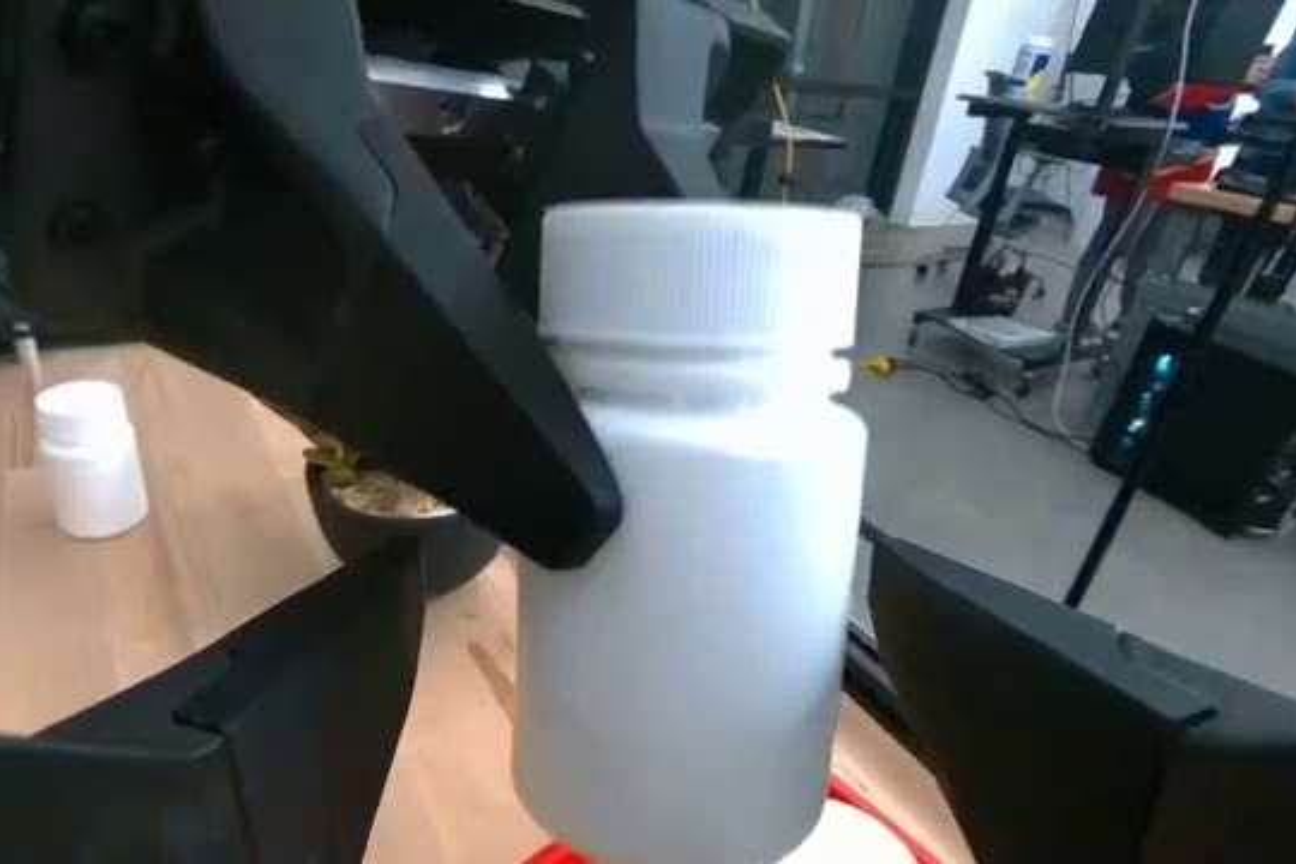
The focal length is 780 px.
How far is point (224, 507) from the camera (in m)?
0.419
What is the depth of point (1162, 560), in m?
2.040
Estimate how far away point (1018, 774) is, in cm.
7.5
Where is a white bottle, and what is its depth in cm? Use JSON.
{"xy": [87, 447], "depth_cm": 36.3}
